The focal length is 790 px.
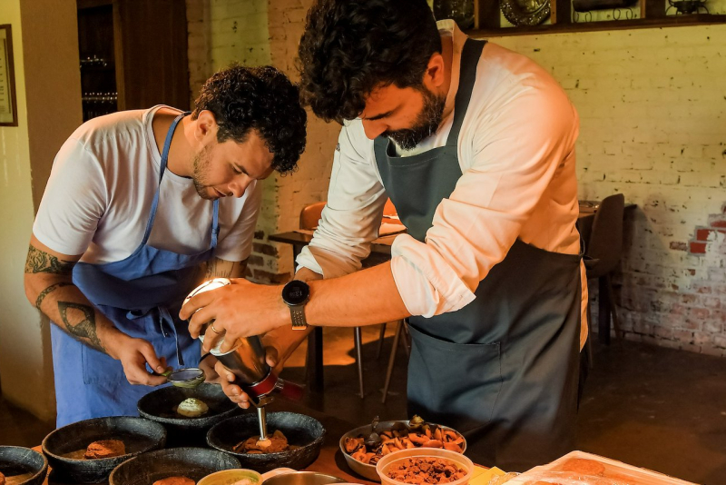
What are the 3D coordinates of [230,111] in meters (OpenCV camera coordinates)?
(-0.30, -0.30, 1.81)

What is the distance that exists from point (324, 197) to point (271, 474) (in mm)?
3923

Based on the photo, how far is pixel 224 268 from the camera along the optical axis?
2.22 m

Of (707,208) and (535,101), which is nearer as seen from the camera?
(535,101)

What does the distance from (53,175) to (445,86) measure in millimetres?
971

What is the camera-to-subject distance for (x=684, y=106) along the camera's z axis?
15.3ft

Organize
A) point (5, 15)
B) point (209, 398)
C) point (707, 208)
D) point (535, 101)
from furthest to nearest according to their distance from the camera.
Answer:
1. point (707, 208)
2. point (5, 15)
3. point (209, 398)
4. point (535, 101)

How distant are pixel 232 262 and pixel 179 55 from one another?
3311 millimetres

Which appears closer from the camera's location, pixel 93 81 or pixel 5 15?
pixel 5 15

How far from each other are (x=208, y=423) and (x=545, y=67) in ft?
13.3

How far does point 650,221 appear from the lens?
4895mm

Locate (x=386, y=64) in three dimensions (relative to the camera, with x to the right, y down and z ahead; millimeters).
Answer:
(40, -306, 1362)

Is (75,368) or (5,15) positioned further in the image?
(5,15)

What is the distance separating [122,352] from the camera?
184cm

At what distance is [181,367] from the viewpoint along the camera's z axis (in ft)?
6.83

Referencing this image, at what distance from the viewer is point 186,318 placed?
1571 mm

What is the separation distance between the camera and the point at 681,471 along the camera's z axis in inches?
128

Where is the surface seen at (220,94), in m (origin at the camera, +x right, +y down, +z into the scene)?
(-0.33, -0.34, 1.83)

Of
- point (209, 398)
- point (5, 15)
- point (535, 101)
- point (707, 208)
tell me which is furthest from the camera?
point (707, 208)

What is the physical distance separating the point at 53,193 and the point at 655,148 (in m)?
3.86

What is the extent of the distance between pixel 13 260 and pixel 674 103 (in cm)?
376

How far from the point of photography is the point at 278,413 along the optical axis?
1.74 metres

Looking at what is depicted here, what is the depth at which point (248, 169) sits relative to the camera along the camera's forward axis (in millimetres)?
1872
